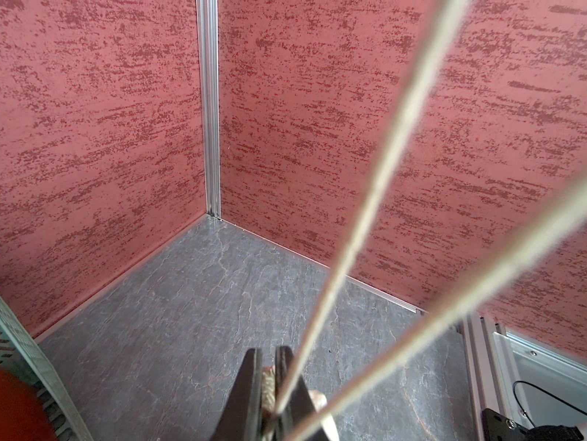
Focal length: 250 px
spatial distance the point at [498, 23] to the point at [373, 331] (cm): 54
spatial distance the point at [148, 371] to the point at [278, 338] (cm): 24
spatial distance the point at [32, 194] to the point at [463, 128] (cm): 73
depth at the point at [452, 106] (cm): 47
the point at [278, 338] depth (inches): 19
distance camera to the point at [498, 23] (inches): 16
